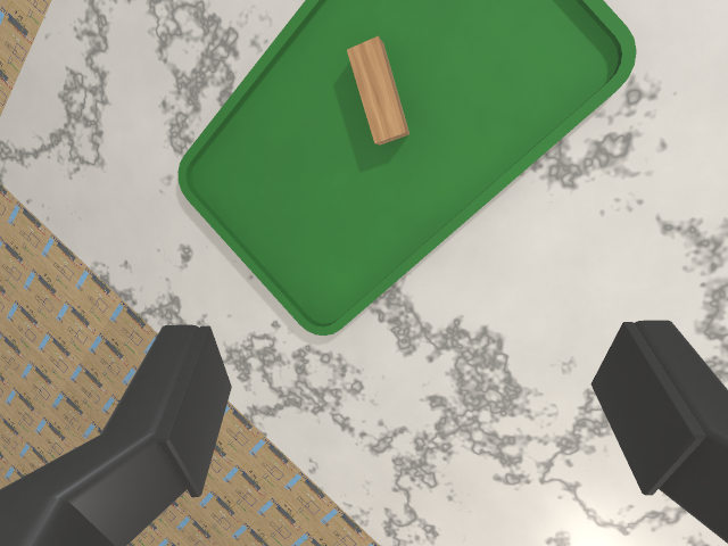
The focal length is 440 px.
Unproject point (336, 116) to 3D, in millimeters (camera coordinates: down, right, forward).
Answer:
(-120, -21, 336)

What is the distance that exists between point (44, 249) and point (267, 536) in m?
1.176

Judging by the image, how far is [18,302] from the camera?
148.3 cm

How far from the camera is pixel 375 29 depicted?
315 mm

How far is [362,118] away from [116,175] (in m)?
0.237

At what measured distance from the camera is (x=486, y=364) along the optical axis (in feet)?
1.158

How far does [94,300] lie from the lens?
4.592 feet

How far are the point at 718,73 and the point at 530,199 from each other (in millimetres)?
131

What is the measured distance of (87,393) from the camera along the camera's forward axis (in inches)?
58.93

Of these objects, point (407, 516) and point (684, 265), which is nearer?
point (684, 265)

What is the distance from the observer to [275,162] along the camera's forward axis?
1.169 ft

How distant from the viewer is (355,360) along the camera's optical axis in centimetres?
38.1

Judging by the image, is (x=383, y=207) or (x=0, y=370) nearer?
(x=383, y=207)

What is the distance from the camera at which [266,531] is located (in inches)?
56.42

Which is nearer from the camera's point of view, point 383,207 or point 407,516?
point 383,207

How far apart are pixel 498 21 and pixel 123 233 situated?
0.364m

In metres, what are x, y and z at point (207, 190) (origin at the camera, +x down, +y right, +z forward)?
(-0.071, -0.135, 0.377)
